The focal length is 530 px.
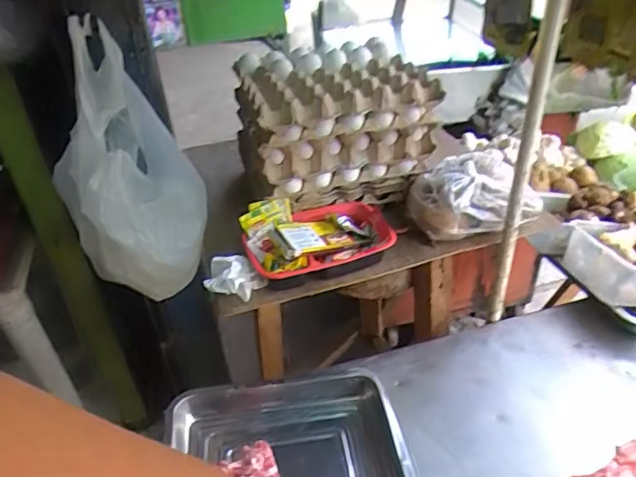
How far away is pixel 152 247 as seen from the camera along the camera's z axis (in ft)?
2.723

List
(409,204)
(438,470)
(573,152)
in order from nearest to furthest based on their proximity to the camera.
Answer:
(438,470), (409,204), (573,152)

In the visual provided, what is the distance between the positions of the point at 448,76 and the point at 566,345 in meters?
0.610

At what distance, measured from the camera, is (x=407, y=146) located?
2.887ft

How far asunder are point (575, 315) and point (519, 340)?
0.115 metres

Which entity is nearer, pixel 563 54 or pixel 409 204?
pixel 409 204

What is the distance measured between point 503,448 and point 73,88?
2.601 ft

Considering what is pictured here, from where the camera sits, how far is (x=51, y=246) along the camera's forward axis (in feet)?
3.719

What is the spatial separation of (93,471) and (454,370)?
68.2 centimetres

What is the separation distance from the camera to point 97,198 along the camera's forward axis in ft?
2.539

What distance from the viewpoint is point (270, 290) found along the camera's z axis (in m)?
0.768

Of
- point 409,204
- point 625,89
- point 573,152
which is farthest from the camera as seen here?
point 625,89

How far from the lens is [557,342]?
85.4 centimetres

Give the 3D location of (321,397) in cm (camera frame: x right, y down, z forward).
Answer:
(0.6, 22.9, 76.2)

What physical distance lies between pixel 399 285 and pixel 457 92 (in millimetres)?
551

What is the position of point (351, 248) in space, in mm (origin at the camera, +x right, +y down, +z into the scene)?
(51, 15, 810)

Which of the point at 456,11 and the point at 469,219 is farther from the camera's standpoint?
the point at 456,11

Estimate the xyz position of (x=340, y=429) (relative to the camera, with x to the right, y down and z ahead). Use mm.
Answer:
(32, 268, 740)

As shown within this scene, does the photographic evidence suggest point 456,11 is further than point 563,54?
Yes

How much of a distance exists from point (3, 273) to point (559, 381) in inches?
38.26

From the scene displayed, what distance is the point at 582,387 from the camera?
781mm

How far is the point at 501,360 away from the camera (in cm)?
83.5

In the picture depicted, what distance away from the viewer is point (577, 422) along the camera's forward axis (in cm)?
73.0
